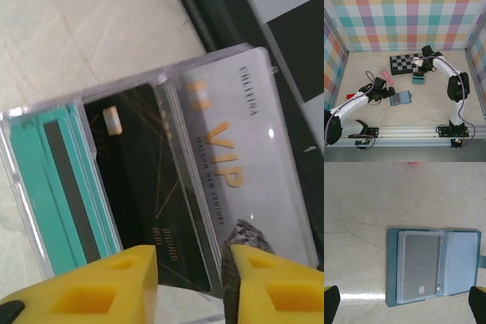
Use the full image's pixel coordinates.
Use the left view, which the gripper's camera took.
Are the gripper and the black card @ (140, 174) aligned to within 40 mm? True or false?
True
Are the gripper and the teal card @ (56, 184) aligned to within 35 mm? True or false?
False
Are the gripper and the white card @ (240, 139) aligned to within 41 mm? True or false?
True
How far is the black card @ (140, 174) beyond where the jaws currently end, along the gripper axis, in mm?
Looks like 54 mm.
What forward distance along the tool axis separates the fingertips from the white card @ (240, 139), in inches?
Something like 2.0 in.
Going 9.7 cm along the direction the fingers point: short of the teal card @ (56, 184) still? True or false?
False
